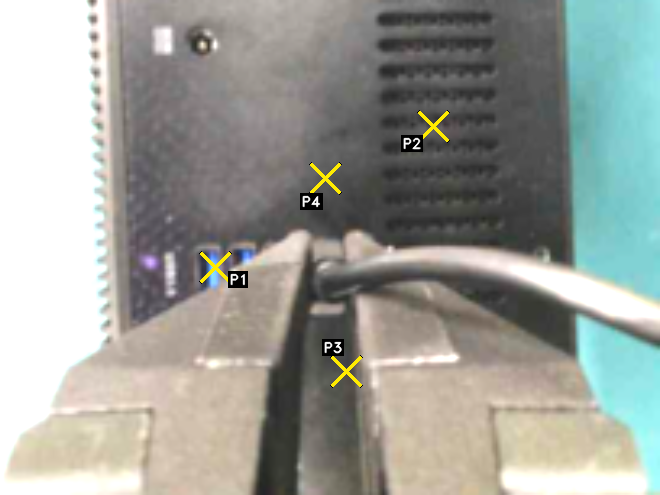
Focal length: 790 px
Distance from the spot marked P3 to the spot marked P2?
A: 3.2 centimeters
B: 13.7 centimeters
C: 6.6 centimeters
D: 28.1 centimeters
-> C
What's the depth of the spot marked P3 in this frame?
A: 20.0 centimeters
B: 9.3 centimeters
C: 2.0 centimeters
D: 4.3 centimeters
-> A
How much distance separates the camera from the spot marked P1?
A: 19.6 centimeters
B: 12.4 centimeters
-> A
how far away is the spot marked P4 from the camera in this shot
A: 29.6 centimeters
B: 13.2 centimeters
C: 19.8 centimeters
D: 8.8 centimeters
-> C
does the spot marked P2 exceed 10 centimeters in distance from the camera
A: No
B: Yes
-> B
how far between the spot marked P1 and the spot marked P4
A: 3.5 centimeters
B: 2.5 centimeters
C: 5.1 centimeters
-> A
